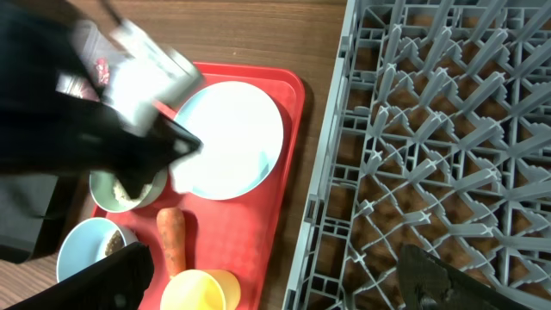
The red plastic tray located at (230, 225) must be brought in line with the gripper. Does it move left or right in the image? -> right
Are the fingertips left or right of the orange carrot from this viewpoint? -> right
